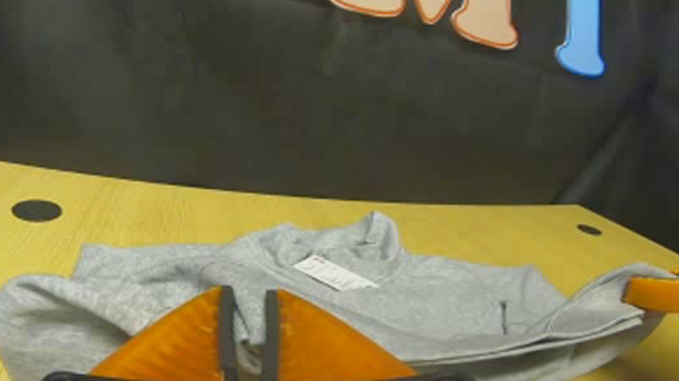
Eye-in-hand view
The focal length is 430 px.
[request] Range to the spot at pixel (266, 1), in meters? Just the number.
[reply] 0.430
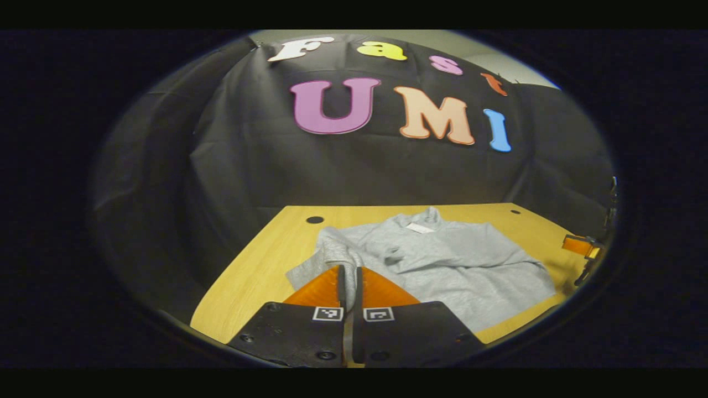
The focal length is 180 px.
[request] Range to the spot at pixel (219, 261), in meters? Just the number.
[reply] 0.596
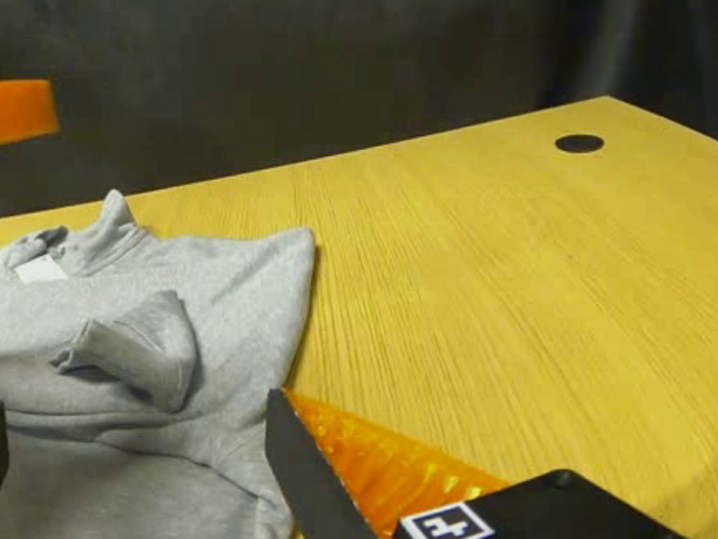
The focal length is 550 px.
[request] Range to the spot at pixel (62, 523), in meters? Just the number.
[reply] 0.199
